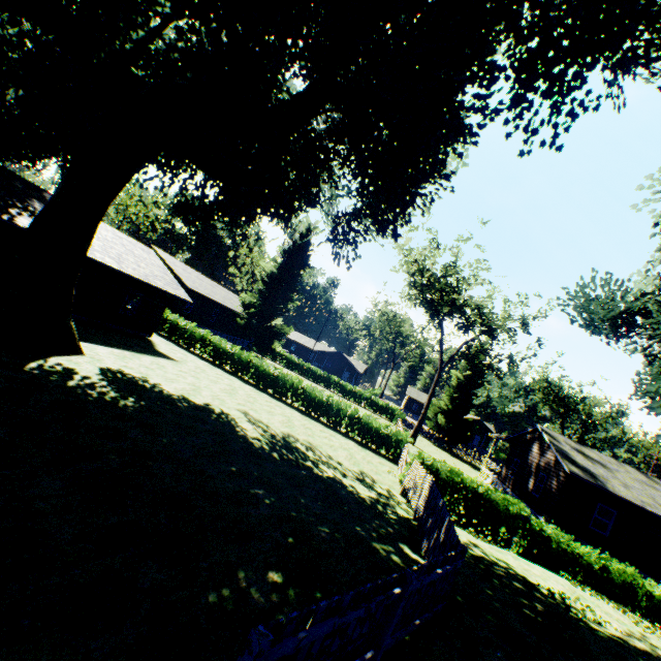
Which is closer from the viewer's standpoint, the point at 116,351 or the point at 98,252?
the point at 116,351

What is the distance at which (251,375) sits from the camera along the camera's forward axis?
25.0 meters

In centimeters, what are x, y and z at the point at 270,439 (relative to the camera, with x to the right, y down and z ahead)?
(-262, 472, 1431)

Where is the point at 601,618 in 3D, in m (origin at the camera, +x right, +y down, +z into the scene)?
(6.72, 7.13, 8.20)

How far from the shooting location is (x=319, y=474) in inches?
472

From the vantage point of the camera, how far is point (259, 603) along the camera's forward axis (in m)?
4.52

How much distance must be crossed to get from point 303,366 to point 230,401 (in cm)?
3331

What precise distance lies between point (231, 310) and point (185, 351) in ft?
63.3

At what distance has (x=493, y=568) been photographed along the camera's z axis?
873 cm

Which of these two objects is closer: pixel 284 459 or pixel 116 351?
pixel 284 459

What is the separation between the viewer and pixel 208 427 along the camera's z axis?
40.4 feet

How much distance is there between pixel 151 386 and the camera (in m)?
13.7

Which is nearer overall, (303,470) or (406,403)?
(303,470)

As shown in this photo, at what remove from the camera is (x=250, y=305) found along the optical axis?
4291 cm

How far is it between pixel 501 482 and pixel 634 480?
927cm

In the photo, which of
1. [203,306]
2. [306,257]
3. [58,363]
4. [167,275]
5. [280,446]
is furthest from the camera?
[306,257]

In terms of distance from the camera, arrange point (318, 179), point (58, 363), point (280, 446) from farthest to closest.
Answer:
point (318, 179), point (280, 446), point (58, 363)

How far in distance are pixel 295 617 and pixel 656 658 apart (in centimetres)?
949

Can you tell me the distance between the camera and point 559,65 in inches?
308

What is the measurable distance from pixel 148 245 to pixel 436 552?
3688 centimetres

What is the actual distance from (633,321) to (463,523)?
14588 mm

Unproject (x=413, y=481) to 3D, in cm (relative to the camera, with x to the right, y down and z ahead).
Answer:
(333, 606, 1323)

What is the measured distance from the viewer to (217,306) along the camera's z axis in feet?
132
